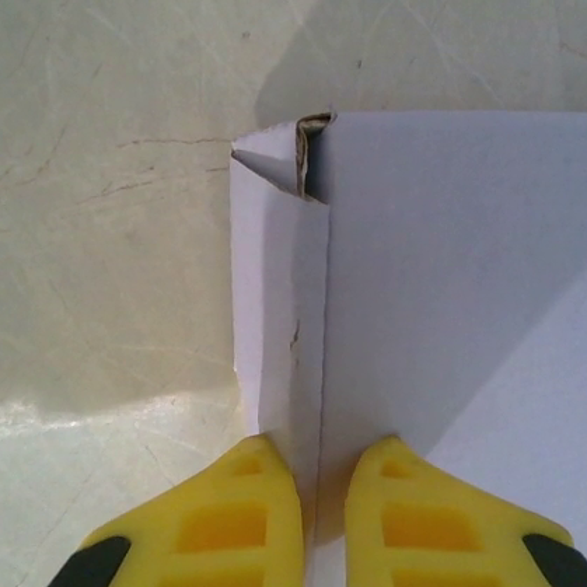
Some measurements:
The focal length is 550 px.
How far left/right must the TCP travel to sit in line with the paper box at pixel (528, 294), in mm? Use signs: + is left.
-37
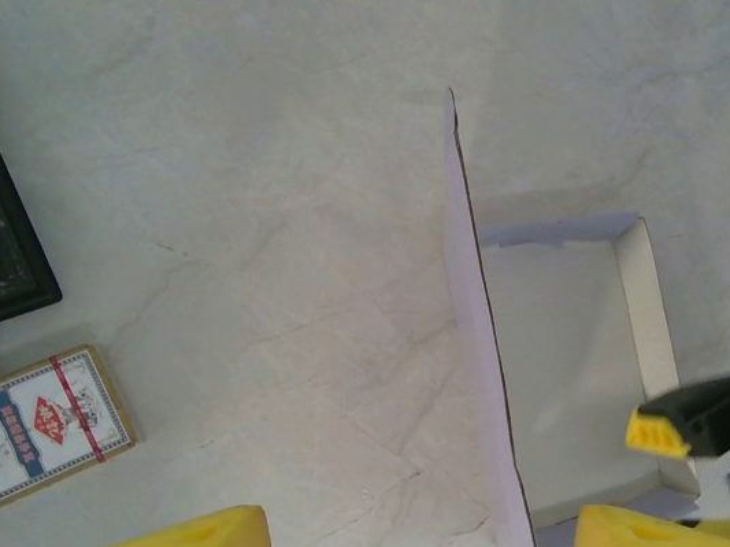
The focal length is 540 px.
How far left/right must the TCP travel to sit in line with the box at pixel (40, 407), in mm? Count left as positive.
189
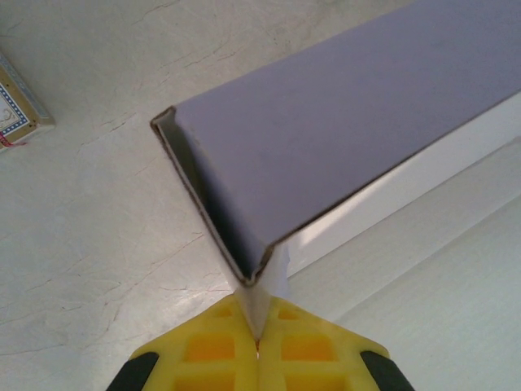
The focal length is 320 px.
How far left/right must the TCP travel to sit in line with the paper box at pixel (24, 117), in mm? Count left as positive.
112
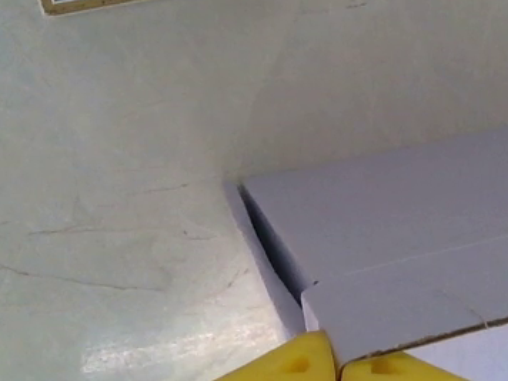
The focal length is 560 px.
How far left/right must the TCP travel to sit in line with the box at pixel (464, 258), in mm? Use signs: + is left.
-26
